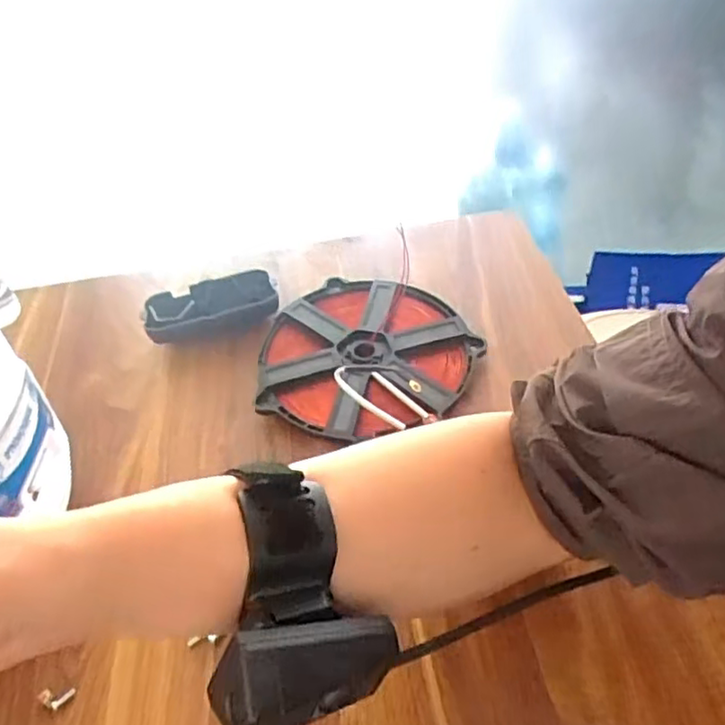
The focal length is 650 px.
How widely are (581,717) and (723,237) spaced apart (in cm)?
146.4

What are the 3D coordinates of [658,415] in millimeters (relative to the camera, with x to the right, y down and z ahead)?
(117, 21, 257)

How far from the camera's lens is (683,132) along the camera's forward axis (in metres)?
1.265

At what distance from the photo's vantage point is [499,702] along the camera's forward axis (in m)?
0.321

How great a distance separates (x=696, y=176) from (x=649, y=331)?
4.247 feet

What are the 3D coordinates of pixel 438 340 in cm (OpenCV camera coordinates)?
(6.0, -1.8, 50.8)

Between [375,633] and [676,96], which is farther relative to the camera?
[676,96]

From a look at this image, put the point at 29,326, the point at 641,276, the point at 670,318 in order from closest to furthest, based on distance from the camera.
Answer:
the point at 670,318, the point at 29,326, the point at 641,276

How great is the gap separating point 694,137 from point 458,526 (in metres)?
1.274

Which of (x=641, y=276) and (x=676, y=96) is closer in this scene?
(x=676, y=96)

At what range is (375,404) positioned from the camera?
45.2cm

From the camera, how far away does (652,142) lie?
1.274m

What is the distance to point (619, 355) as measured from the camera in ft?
0.953

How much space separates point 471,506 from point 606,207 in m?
1.312

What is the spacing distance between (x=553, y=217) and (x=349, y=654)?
135.3cm

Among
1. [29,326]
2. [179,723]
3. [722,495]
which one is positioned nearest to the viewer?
[722,495]

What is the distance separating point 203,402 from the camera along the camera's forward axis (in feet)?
1.650

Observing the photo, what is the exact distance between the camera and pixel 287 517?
253mm

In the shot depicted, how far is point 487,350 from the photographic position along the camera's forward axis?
0.487m

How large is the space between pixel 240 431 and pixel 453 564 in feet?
0.777

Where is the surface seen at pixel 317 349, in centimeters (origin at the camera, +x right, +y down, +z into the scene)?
(-3.5, -1.0, 50.7)

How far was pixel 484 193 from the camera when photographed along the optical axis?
4.825 ft

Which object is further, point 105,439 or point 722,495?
point 105,439
